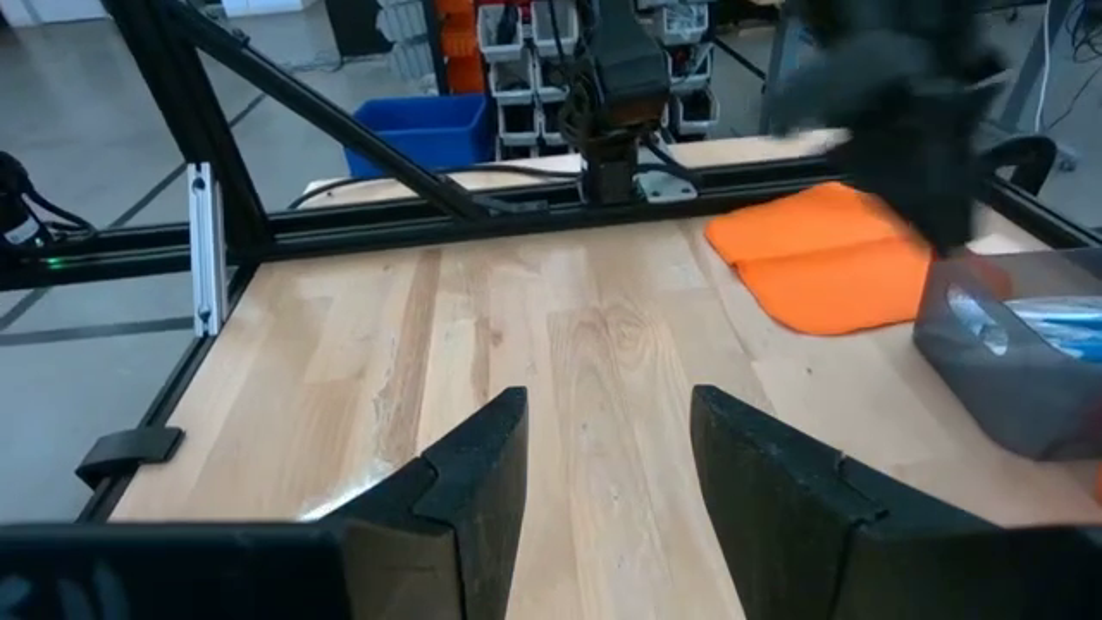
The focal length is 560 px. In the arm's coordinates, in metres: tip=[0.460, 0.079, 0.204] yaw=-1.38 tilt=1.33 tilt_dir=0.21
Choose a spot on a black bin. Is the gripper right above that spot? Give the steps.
Black bin: at (1027, 388)
Spot straight below the gripper: below the image
Error right in the image ≈ 0.239 m
Error up in the image ≈ 0.149 m
Image right, in the arm's axes = (cos(yaw), sin(yaw)) = (cos(-1.38), sin(-1.38)) = (0.190, -0.982)
Image up, in the arm's axes = (-sin(yaw), cos(yaw)) = (0.982, 0.190)
Move = error right × image right + error up × image up = 0.239 × (0.190, -0.982) + 0.149 × (0.982, 0.190) = (0.192, -0.206) m
Goal = tip + move = (0.460, 0.079) + (0.192, -0.206) = (0.652, -0.127) m
Distance to move = √(0.192² + (-0.206)²) = 0.282 m
Lined up (within 0.02 m)? 0.282 ≥ 0.02, so no
